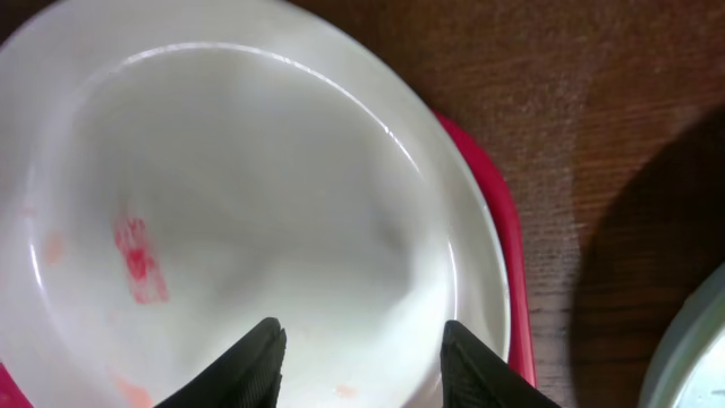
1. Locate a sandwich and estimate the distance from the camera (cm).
This photo doesn't show any sandwich.
2. Locate a white plate and estimate the distance from the camera (cm).
(x=227, y=170), 12.3 cm
3. How far from the point at (x=690, y=111) is the point at (x=395, y=149) (cm)? Tell me briefly.
Just about 8.7 cm.
4. Please tell me the depth of the point at (x=435, y=365) as seen from the camera. I need it in cm. Answer in a sentence.
I'd estimate 11.9 cm.
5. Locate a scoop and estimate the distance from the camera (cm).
No scoop in view, so I can't say.
